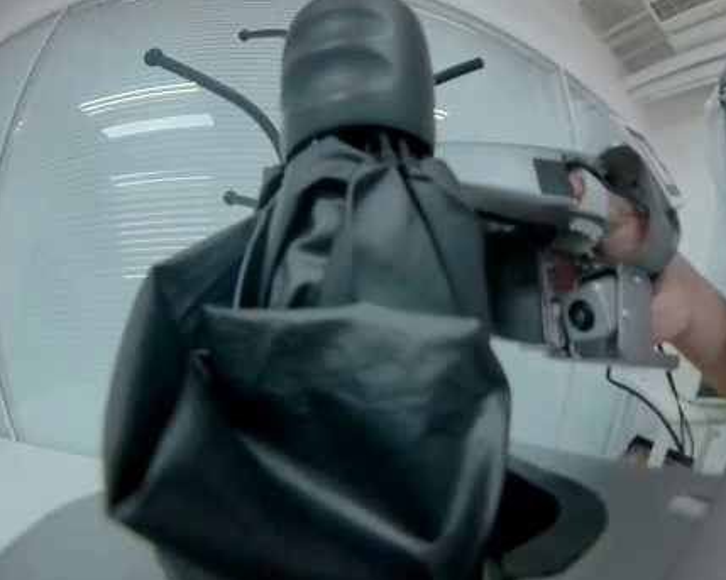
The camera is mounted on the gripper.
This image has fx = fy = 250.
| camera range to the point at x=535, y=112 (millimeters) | 1003 |
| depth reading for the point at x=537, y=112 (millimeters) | 1006 |
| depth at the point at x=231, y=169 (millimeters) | 663 |
